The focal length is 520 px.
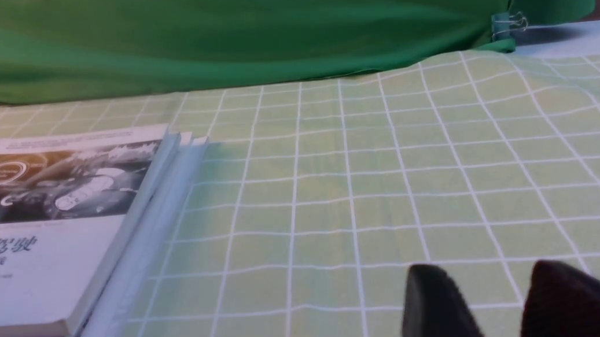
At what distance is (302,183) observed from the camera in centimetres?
44.4

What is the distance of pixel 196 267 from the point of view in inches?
14.78

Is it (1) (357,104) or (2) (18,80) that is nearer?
(1) (357,104)

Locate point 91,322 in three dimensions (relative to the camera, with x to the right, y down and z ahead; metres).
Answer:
(-0.132, 0.098, 0.334)

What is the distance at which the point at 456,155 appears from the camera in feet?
1.453

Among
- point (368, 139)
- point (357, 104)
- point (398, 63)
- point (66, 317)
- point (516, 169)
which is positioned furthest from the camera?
point (398, 63)

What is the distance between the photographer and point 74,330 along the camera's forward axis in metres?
0.321

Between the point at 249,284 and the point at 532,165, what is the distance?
239 millimetres

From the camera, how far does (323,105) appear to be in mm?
566

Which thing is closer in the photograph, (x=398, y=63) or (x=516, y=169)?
(x=516, y=169)

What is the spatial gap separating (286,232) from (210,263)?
0.198ft

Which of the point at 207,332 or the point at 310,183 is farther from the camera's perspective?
the point at 310,183

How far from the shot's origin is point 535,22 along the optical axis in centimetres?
61.6

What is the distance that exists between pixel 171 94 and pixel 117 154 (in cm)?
19.8

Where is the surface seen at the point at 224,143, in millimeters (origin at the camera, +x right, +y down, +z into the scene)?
(-76, -26, 527)

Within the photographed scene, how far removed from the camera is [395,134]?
1.598 feet

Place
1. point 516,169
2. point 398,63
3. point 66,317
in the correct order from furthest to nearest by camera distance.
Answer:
point 398,63 → point 516,169 → point 66,317

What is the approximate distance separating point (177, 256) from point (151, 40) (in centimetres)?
35.3

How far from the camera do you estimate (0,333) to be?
32.1cm

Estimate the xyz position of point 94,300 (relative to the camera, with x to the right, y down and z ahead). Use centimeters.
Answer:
(-13.4, 8.6, 34.2)

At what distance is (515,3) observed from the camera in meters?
0.604

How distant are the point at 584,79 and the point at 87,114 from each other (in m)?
0.555

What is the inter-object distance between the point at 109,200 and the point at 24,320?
11.8 cm
